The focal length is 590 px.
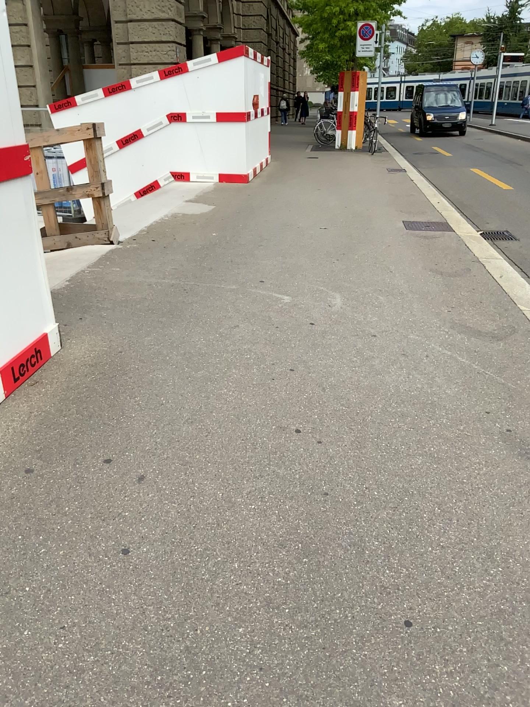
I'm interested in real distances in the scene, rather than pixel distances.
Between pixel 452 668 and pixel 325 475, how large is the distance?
88 centimetres

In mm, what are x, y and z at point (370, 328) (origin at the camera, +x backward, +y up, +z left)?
(-3770, 146, -668)

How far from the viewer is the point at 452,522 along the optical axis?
6.80 ft

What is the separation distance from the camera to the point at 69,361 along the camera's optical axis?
3.23 meters

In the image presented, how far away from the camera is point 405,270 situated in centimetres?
497

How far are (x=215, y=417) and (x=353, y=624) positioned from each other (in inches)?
49.1

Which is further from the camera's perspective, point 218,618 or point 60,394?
point 60,394

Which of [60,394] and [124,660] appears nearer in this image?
[124,660]

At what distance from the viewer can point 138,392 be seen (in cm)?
292

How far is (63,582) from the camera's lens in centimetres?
178

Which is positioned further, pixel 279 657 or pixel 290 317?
pixel 290 317

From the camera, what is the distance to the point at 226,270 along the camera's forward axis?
16.1ft

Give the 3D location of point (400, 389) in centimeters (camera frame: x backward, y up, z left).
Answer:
(-300, -19, -69)

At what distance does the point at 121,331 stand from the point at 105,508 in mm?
1743

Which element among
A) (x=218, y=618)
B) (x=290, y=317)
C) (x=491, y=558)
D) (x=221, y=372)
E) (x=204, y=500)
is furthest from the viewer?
(x=290, y=317)

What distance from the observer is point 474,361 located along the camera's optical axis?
334cm

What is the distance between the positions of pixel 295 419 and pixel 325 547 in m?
0.83

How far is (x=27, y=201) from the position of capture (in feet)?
9.81

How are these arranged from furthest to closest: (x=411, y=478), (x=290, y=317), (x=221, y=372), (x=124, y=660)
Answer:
(x=290, y=317)
(x=221, y=372)
(x=411, y=478)
(x=124, y=660)

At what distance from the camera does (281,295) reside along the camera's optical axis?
4.36 metres

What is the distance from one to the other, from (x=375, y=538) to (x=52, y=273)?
375 cm

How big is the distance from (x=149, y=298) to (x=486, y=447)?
2.64m

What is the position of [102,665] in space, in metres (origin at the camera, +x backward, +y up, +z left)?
(-1.53, -0.82, 0.43)
